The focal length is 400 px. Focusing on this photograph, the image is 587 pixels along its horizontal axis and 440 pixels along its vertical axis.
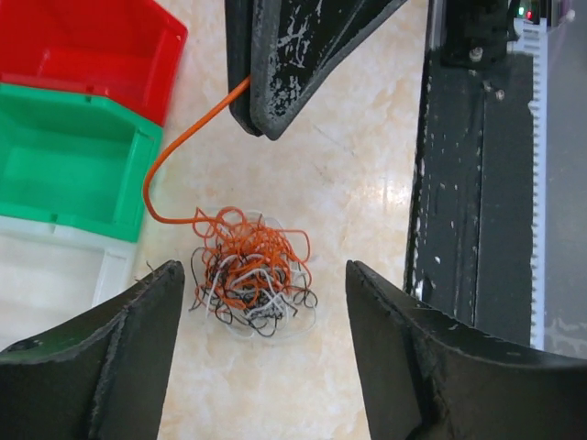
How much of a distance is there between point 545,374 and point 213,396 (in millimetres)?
372

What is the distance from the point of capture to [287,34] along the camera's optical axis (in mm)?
100

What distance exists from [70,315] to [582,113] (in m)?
0.579

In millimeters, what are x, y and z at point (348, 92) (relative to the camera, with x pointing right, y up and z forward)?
(61, 143, 447)

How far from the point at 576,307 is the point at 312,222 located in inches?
10.53

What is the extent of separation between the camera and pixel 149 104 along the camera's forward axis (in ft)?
1.254

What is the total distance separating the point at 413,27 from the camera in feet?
1.540

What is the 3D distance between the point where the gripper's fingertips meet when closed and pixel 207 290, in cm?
24.7

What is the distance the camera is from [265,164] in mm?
423

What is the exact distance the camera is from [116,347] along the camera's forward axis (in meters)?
0.081

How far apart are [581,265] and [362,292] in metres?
0.390

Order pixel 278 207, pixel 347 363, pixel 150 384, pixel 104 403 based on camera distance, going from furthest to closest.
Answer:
pixel 278 207 → pixel 347 363 → pixel 150 384 → pixel 104 403

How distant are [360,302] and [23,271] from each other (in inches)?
15.41

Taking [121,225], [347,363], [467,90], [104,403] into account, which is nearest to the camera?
[104,403]

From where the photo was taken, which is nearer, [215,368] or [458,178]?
[215,368]

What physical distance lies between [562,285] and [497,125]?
176 mm

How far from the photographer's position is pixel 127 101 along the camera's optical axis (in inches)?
14.24

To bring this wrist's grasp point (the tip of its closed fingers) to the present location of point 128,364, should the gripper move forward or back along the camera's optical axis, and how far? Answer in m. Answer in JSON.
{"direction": "back", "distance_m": 0.060}

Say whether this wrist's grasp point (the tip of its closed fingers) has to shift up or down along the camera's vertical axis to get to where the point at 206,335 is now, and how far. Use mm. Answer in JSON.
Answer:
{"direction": "down", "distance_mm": 93}

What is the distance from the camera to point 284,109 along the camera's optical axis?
10.9cm

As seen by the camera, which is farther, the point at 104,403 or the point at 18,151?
the point at 18,151

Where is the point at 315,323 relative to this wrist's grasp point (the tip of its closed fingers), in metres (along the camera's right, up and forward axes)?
(0.033, -0.082, 0.242)

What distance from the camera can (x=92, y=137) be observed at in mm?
415

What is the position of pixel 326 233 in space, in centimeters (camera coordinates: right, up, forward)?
(3.3, -1.4, 41.1)

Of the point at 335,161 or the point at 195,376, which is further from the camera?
the point at 335,161

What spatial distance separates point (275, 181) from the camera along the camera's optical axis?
1.375 feet

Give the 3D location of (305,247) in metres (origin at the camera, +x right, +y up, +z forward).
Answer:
(0.012, -0.028, 0.406)
